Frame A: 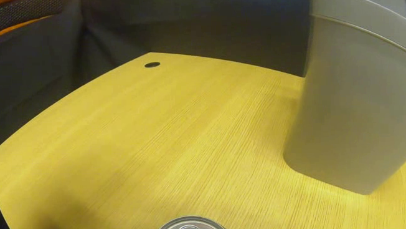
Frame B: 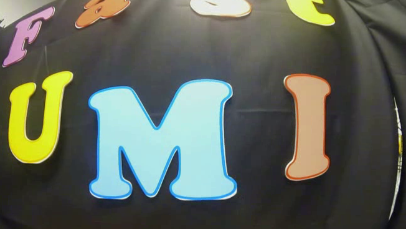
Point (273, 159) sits 42 centimeters from the camera.
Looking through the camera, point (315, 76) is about 47 centimeters away.
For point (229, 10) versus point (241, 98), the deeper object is point (229, 10).
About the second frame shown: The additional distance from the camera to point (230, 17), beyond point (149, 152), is 10 centimeters.
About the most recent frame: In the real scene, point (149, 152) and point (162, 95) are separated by 15 centimeters, point to point.
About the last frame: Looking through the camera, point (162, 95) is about 44 centimeters away.
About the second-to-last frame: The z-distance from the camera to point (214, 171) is 27 centimeters.
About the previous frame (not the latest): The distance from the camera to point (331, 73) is 18 centimeters.
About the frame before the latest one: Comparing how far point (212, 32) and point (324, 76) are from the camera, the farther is point (212, 32).
